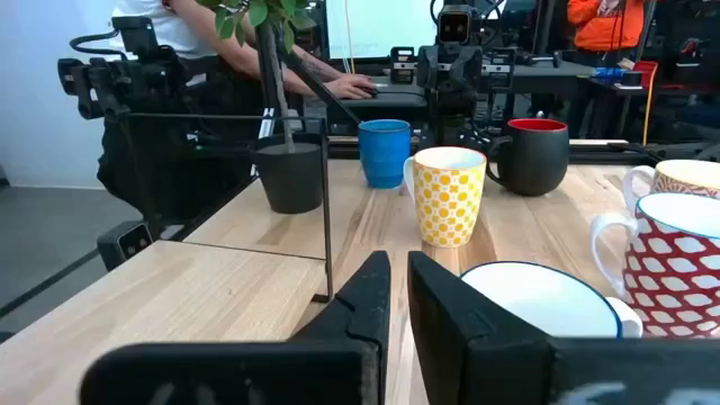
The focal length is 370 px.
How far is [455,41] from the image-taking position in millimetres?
548

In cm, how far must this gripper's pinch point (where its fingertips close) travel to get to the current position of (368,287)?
3.1

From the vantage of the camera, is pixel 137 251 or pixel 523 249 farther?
pixel 523 249

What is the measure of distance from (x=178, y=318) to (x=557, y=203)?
1.710 ft

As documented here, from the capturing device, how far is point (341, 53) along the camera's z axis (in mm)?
2890

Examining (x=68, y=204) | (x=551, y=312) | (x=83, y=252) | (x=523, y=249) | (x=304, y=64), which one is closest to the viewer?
(x=551, y=312)

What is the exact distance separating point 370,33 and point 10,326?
2.673 meters

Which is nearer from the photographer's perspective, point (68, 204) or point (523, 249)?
point (523, 249)

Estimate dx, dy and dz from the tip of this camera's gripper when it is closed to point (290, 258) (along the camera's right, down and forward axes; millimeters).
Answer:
(-86, 35, 250)

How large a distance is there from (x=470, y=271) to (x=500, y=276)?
18 millimetres

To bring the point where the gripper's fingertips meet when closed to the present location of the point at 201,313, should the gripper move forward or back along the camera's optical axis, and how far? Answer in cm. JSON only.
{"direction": "forward", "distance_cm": 18.4}

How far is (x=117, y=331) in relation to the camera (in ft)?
0.910

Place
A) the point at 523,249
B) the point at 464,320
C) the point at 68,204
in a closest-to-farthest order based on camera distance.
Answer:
the point at 464,320 → the point at 523,249 → the point at 68,204

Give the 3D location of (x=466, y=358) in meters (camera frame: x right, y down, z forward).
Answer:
(0.016, 0.026, 0.061)

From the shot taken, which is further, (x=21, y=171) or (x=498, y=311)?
(x=21, y=171)

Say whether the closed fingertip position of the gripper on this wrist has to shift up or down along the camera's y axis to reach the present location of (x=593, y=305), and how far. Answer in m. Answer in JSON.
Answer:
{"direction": "down", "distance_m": 0.037}

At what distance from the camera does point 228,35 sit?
1.483 ft

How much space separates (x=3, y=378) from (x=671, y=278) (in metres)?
0.481

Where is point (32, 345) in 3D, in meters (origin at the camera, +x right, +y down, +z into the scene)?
(-0.246, 0.104, 0.266)

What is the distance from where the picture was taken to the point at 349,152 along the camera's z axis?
0.779 meters

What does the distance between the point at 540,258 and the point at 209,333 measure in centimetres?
35.3

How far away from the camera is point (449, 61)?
1.765ft

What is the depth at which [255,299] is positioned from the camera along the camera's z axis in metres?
0.305

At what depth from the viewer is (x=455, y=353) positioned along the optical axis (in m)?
0.066

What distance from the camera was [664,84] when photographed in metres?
1.873

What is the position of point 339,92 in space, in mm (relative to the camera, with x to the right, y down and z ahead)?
(-81, -319, 1059)

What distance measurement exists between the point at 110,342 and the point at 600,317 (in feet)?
1.063
